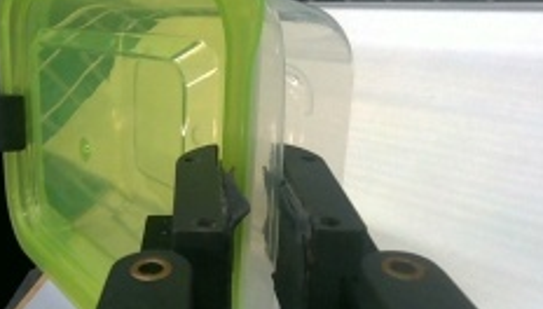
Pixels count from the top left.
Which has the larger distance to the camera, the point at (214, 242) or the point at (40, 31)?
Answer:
the point at (40, 31)
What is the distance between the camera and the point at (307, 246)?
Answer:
approximately 0.076 m
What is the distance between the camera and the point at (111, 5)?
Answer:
approximately 0.182 m
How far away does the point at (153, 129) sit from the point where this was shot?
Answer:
approximately 0.186 m
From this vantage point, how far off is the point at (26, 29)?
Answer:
approximately 0.207 m
